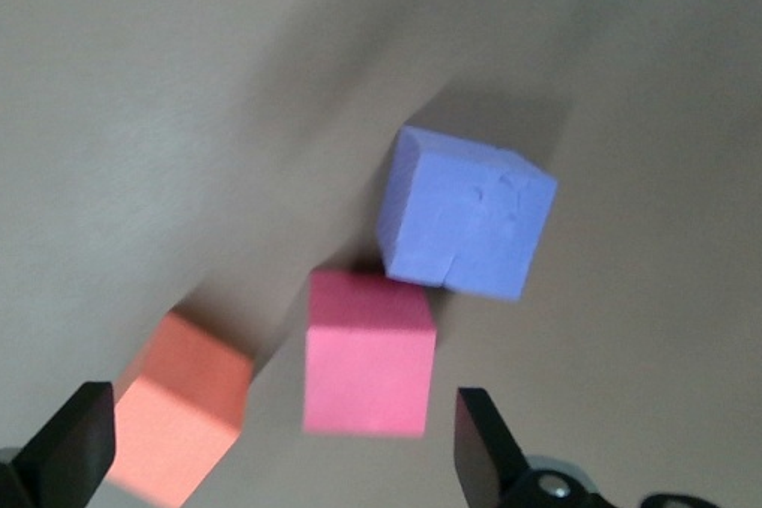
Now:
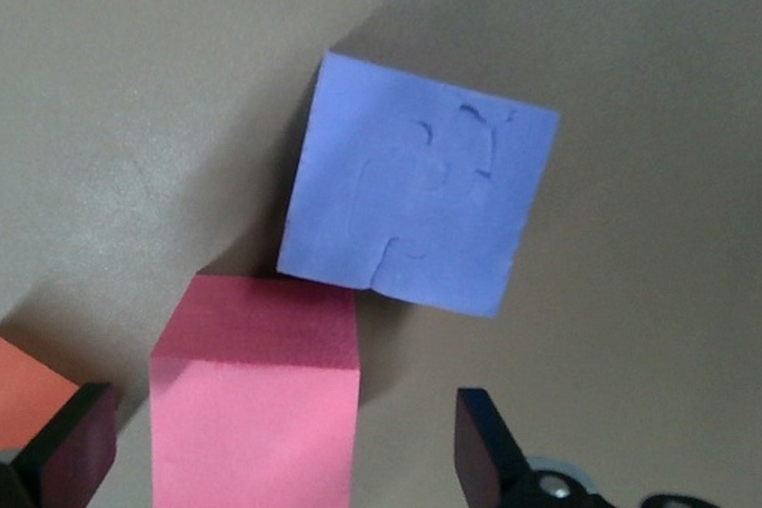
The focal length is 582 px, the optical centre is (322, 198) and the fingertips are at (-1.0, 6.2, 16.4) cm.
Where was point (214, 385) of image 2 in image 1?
[343, 343]
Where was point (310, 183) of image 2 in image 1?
[410, 223]
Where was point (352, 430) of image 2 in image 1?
[429, 369]
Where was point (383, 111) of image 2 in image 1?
[455, 181]
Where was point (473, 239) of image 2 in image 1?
[505, 255]
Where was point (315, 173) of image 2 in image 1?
[413, 217]
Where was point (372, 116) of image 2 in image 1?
[447, 184]
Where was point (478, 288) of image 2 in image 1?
[507, 285]
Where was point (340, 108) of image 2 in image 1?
[429, 179]
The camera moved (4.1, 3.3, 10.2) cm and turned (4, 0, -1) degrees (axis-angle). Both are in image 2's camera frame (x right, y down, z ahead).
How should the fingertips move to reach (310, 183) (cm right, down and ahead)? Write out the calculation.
In image 1: (410, 223)
Lens distortion: small
Without the rotation = (410, 223) rotated by (-4, 0, 1) degrees = (410, 265)
Disparity in x = 410 - 310 = 100 px
Pixels from centre = 410 - 322 = 88 px
Depth = (focal length × move right - pixels from centre × move ahead) / disparity = (582 × 4.1 - 88 × 10.2) / 100 = (2386.2 - 897.6) / 100 = 1488.6 / 100 = 14.9 cm
Right of the camera = (x - centre x) × depth / focal length = (310 - 322) × 14.9 / 582 = -0.3 cm
Down from the camera = (y - centre y) × depth / focal length = (183 - 198) × 14.9 / 582 = -0.4 cm
Offset = (right, down, depth) - fingertips = (-0.3, -0.4, 14.9) - (-1.0, 6.2, 16.4) = (0.7, -6.6, -1.5) cm
Between the fingers? no
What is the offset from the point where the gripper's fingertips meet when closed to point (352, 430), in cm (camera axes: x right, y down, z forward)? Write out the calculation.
In image 1: (429, 369)
Lens distortion: small
Without the rotation = (429, 369) rotated by (-4, 0, 1) degrees = (428, 416)
Disparity in x = 428 - 352 = 76 px
Pixels from centre = 428 - 322 = 106 px
Depth = (focal length × move right - pixels from centre × move ahead) / disparity = (582 × 4.1 - 106 × 10.2) / 76 = (2386.2 - 1081.2) / 76 = 1305 / 76 = 17.2 cm
Right of the camera = (x - centre x) × depth / focal length = (352 - 322) × 17.2 / 582 = 0.9 cm
Down from the camera = (y - centre y) × depth / focal length = (430 - 198) × 17.2 / 582 = 6.9 cm
Offset = (right, down, depth) - fingertips = (0.9, 6.9, 17.2) - (-1.0, 6.2, 16.4) = (1.9, 0.7, 0.8) cm
Between the fingers? maybe
